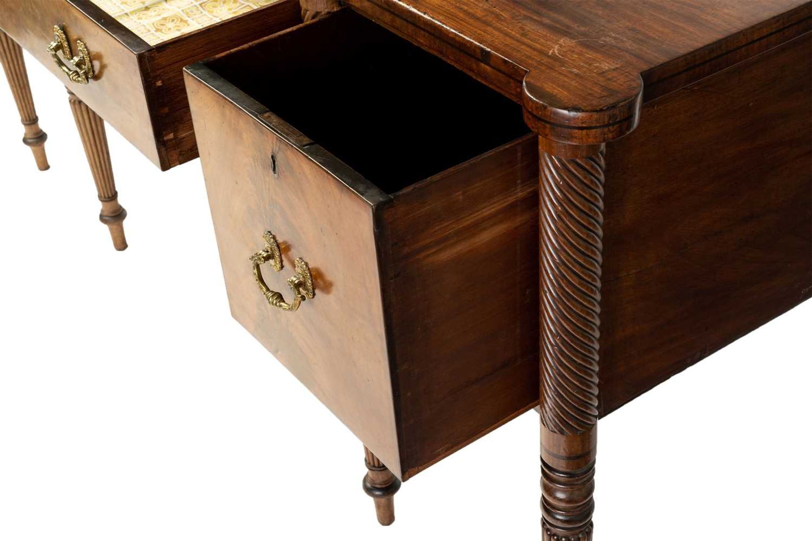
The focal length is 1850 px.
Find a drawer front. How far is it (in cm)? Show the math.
Position in the image: (309, 235)
Edges: (196, 66), (397, 472)
Size in pixels = sqrt((397 - 196)^2 + (472 - 66)^2) = 453 px
True size: about 44.0 cm
Distance from the camera = focal length * true size / size in pixels = 1850 * 44.0 / 453 = 179.7 cm
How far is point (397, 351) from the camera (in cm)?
171.3
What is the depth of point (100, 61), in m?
2.136
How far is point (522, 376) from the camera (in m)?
1.839
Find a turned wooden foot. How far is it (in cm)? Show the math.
Position in the image: (100, 168)
Edges: (69, 90), (122, 249)
Size in pixels = sqrt((122 - 69)^2 + (249 - 90)^2) = 168 px
True size: about 22.9 cm
Distance from the camera = focal length * true size / size in pixels = 1850 * 22.9 / 168 = 252.2 cm
